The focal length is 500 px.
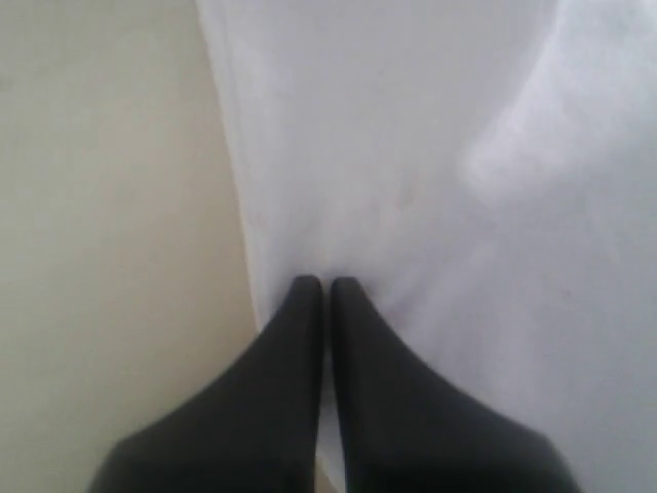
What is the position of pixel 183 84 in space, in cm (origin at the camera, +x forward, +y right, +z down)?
(11.9, -3.4, -3.3)

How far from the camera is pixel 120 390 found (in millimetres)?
117

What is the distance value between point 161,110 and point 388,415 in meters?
0.086

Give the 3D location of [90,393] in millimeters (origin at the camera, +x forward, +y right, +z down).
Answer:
(117, -54, 39)

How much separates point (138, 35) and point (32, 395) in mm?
85

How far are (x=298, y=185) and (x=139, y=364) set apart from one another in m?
0.058

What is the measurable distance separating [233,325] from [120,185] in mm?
42

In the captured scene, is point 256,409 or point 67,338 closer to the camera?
point 256,409

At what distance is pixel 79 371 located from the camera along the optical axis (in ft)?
0.382

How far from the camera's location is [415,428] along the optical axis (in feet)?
0.218

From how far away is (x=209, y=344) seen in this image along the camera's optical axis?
0.396ft

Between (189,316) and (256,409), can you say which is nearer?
(256,409)

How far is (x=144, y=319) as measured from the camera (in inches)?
4.65

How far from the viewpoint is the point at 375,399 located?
74 mm

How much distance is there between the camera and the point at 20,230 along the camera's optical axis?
0.380 feet

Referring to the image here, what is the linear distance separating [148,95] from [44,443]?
0.271ft

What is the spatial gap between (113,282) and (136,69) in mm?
49

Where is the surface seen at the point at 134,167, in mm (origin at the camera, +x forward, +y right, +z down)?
(118, -44, -13)

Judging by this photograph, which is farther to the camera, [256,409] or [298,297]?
[298,297]

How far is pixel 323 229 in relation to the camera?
13.5 centimetres

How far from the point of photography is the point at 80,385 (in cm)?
11.6
